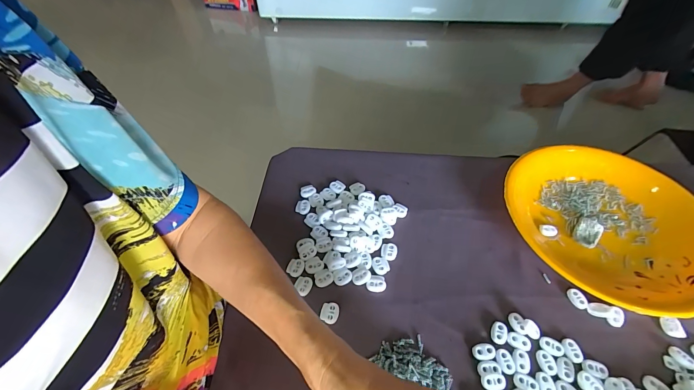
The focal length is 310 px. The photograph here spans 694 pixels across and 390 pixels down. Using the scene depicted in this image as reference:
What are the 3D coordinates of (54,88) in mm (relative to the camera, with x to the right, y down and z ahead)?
(-165, -60, 174)

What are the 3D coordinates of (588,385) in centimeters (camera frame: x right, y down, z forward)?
(22.7, 17.9, 29.0)

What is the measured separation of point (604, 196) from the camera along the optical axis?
1.449ft

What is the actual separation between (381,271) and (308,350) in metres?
0.162

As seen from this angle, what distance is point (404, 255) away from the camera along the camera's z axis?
38.7 cm

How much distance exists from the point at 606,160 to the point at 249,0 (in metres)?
2.565

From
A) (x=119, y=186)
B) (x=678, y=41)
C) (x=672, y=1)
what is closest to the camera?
(x=119, y=186)

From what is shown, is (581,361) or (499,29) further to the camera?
(499,29)

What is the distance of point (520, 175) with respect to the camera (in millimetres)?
432

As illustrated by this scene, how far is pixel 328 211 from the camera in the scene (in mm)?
408

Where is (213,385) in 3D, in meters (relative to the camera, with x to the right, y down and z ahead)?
(-0.124, 0.178, 0.288)

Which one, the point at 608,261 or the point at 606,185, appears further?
the point at 606,185

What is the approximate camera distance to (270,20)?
2.260 metres

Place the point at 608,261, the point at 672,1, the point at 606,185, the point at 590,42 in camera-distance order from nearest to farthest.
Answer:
the point at 608,261, the point at 606,185, the point at 672,1, the point at 590,42

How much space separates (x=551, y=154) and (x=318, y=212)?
13.90 inches

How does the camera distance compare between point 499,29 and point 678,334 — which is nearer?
point 678,334

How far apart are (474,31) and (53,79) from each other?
8.148 feet

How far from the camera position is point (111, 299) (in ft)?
0.641

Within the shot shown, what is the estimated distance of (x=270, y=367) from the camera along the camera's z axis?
0.308 m

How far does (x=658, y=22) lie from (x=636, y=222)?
1236 mm

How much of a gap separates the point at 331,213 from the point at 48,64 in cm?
29.2

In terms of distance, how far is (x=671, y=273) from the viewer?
367mm

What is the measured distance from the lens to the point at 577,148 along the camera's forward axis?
0.461m
